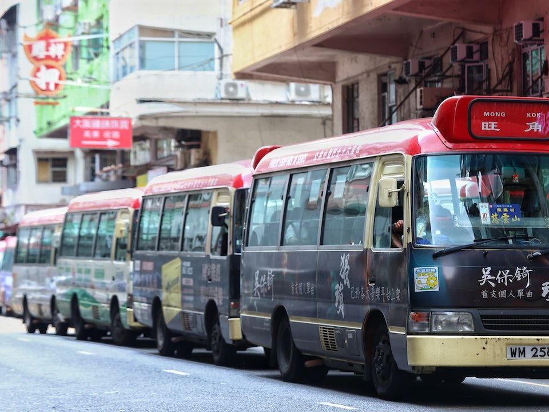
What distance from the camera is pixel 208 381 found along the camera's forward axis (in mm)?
15684

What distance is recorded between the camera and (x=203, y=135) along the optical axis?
41.7m

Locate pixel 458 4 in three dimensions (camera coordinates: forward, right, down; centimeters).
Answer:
(2185, 301, -329)

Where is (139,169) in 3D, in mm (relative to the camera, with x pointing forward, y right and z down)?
(47946, -4836, -1319)

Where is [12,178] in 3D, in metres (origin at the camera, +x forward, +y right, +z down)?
(70.07, -13.68, -1.42)

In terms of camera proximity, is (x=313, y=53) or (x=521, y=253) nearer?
(x=521, y=253)

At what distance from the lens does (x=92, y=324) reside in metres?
27.2

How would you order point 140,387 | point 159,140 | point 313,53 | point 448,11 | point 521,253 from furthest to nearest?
point 159,140, point 313,53, point 448,11, point 140,387, point 521,253

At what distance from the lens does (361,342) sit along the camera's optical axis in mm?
12919

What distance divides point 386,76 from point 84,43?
29642 millimetres

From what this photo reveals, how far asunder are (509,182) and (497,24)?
1093 cm

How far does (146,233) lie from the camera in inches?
892

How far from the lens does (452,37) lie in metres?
24.1

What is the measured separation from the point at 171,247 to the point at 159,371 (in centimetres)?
365

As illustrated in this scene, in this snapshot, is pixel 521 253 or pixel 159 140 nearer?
pixel 521 253

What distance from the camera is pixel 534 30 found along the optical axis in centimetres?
2084

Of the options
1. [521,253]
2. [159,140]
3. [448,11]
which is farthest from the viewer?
[159,140]

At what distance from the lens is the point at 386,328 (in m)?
12.5

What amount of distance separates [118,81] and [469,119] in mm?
32067

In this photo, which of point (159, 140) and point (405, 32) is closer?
point (405, 32)

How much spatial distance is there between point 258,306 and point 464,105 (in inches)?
198

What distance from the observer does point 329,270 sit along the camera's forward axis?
13861 millimetres

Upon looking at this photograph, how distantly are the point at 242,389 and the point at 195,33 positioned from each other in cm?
2894
